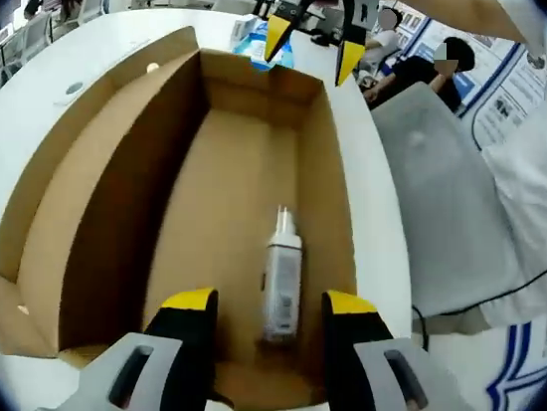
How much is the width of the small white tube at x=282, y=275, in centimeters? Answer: 2.8 cm
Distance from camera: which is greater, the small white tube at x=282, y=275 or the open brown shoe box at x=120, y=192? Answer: the small white tube
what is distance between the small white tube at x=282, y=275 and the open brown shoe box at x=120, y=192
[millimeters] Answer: 132 mm
